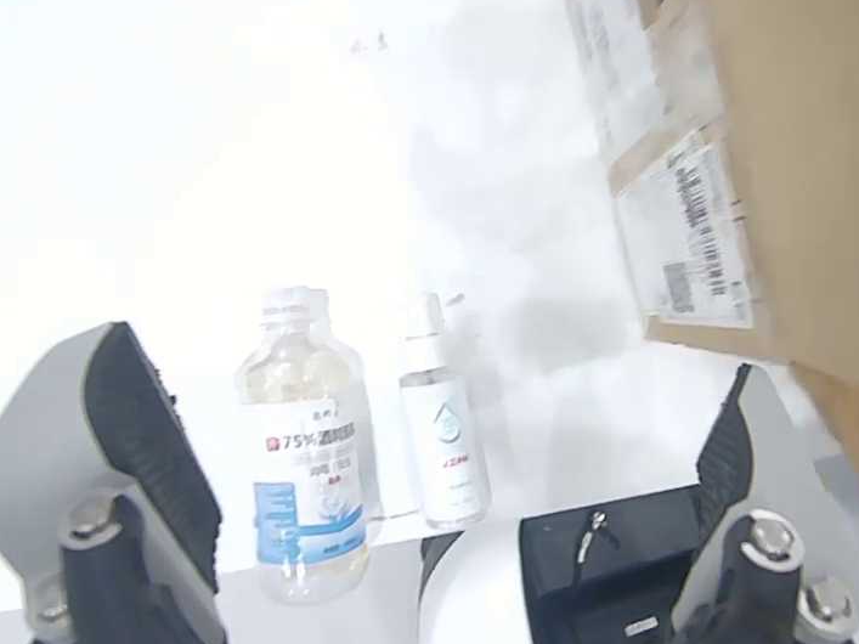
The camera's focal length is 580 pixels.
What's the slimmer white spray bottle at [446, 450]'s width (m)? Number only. 0.037
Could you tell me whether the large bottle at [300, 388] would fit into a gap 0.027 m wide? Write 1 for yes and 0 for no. 0
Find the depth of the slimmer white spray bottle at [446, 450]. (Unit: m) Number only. 0.338
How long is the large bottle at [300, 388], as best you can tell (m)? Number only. 0.187
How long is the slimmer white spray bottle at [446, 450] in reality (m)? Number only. 0.132
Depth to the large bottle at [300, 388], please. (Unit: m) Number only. 0.324
